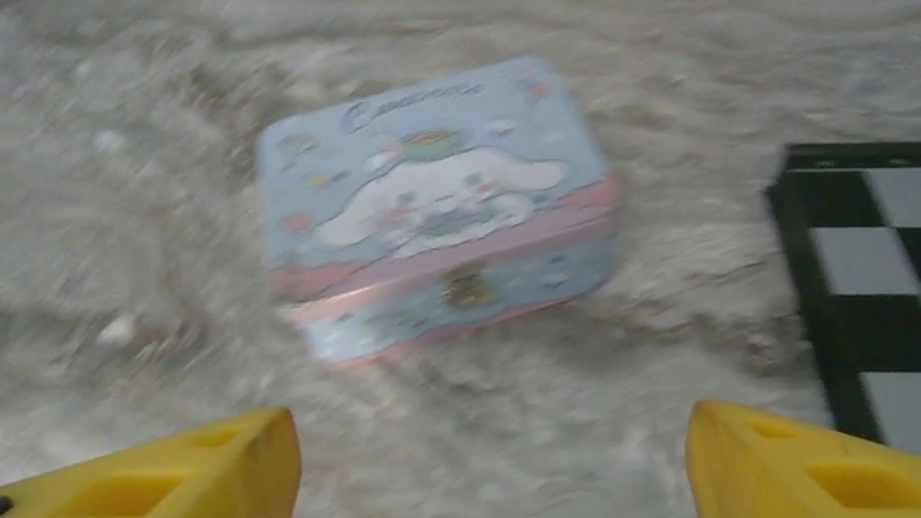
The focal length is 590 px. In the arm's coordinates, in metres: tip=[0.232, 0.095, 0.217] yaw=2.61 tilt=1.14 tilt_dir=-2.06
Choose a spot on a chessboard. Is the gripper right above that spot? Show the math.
Chessboard: pixel (870, 214)
Where the gripper would land: below the picture
Gap right in the picture ≈ 0.188 m
Gap up in the picture ≈ 0.163 m
Picture right, in the arm's axes = (cos(yaw), sin(yaw)) = (cos(2.61), sin(2.61)) = (-0.862, 0.507)
Picture up, in the arm's axes = (-sin(yaw), cos(yaw)) = (-0.507, -0.862)
Move = gap right × picture right + gap up × picture up = 0.188 × (-0.862, 0.507) + 0.163 × (-0.507, -0.862) = (-0.245, -0.045) m
New position = tip + move = (0.232, 0.095) + (-0.245, -0.045) = (-0.013, 0.050) m
Distance to move = √((-0.245)² + (-0.045)²) = 0.249 m
Lined up (within 0.02 m)? 0.249 ≥ 0.02, so no
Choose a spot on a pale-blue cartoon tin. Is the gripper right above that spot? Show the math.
Pale-blue cartoon tin: pixel (443, 206)
Where the gripper would land: below the picture
Gap right in the picture ≈ -0.034 m
Gap up in the picture ≈ 0.157 m
Picture right, in the arm's axes = (cos(yaw), sin(yaw)) = (cos(2.61), sin(2.61)) = (-0.862, 0.507)
Picture up, in the arm's axes = (-sin(yaw), cos(yaw)) = (-0.507, -0.862)
Move = gap right × picture right + gap up × picture up = -0.034 × (-0.862, 0.507) + 0.157 × (-0.507, -0.862) = (-0.050, -0.153) m
New position = tip + move = (0.232, 0.095) + (-0.050, -0.153) = (0.182, -0.058) m
Distance to move = √((-0.050)² + (-0.153)²) = 0.161 m
Lined up (within 0.02 m)? 0.161 ≥ 0.02, so no
